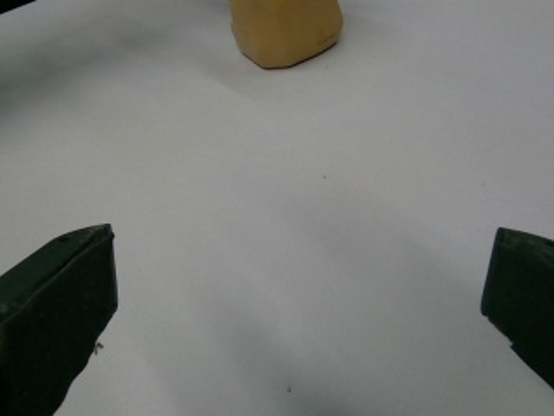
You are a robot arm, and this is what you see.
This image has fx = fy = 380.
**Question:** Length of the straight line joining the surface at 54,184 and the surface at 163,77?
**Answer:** 12.6cm

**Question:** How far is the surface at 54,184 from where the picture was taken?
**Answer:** 23.8cm

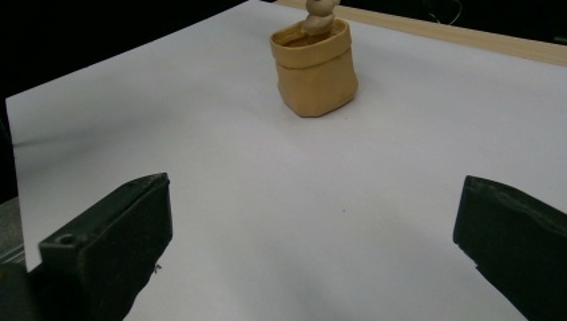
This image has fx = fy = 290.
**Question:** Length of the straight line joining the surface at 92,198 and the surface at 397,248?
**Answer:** 27.5cm

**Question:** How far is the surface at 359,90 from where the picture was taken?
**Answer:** 32.6cm

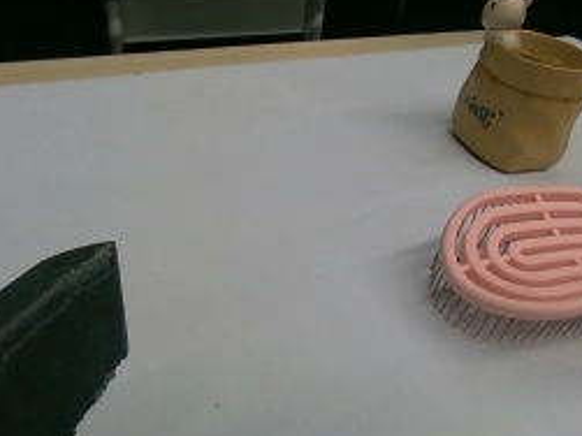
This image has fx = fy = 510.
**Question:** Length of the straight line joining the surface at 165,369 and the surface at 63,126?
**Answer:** 20.2cm

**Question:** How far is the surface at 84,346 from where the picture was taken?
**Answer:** 7.4cm

